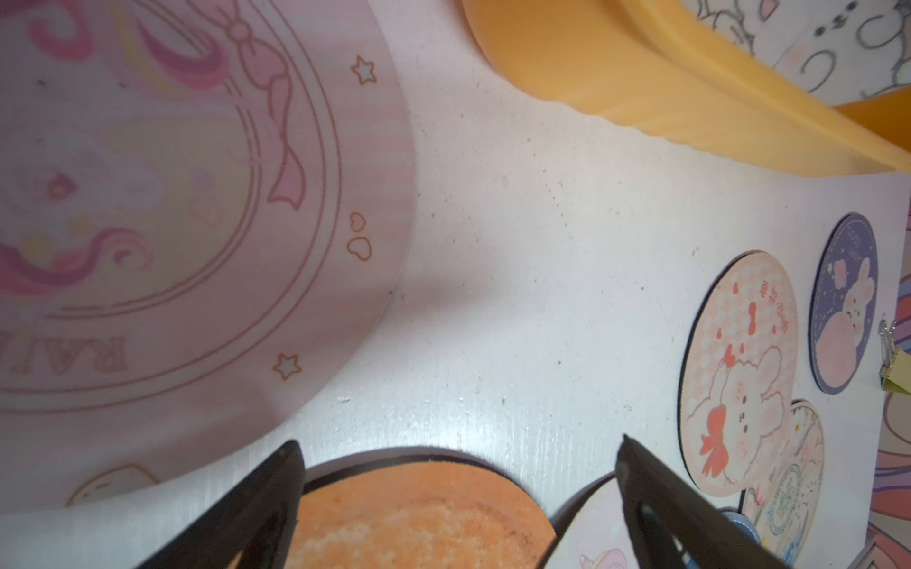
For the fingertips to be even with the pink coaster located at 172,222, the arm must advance 25 mm.
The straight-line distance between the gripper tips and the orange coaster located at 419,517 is 51 mm.
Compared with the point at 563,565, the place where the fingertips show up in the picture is higher.
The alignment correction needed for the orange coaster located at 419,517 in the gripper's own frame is 14 mm left and 48 mm down.
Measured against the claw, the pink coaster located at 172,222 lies left.
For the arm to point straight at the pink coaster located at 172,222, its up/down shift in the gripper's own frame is 61 mm up.
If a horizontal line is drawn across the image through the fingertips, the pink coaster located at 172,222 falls above it.
